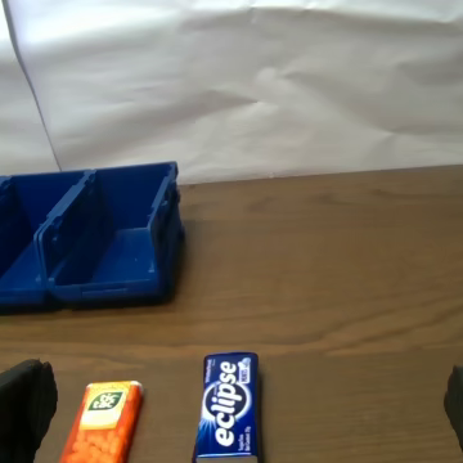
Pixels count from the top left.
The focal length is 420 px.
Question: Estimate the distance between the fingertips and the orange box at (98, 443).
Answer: 20.5cm

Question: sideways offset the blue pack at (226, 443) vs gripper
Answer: 1.8cm to the left

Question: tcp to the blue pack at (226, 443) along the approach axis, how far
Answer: 8.3cm

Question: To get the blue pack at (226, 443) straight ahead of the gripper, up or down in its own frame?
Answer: down

